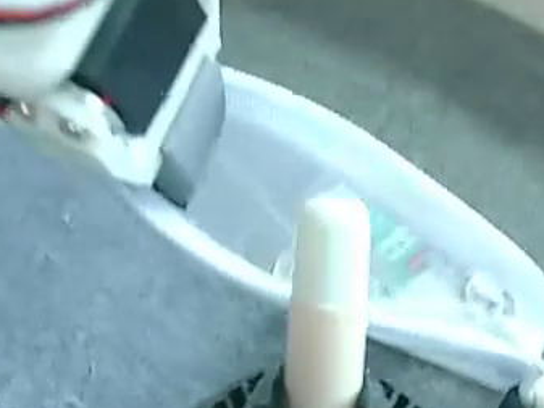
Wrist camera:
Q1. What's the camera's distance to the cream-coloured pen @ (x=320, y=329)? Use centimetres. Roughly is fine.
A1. 12 cm

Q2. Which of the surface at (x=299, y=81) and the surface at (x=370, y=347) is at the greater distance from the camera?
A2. the surface at (x=299, y=81)

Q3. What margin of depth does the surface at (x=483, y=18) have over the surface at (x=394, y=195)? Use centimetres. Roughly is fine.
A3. 29 cm

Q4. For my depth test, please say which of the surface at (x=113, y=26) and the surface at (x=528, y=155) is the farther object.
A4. the surface at (x=528, y=155)

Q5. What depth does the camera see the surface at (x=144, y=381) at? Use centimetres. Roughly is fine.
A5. 36 cm

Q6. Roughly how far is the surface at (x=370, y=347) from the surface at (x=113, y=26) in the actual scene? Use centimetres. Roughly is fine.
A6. 25 cm

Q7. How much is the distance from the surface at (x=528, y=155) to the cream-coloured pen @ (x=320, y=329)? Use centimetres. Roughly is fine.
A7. 35 cm

